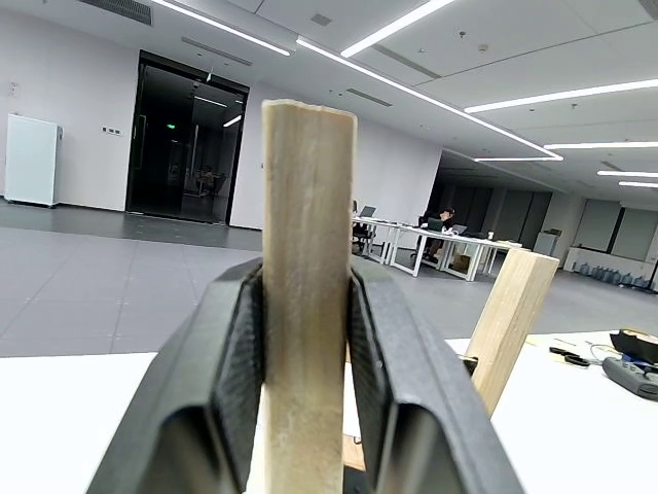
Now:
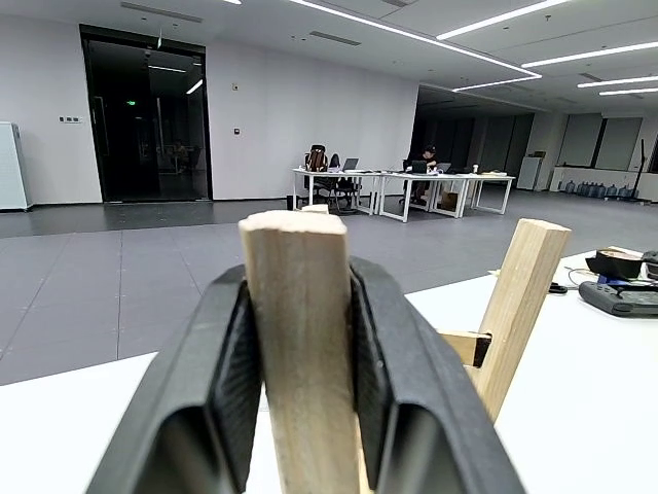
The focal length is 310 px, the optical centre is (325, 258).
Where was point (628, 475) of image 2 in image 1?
out of view
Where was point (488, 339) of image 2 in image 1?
moved
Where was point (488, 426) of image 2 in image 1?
on the gripper
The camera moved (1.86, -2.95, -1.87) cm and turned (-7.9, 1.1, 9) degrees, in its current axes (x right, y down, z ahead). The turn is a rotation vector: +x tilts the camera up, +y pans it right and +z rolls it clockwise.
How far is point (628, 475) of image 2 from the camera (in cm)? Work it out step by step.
Same point in image 1: out of view, so can't triangulate
Depth ≈ 28.7 cm
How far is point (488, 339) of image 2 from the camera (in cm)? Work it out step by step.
Same point in image 1: it moved, so can't triangulate
Depth ≈ 22.0 cm
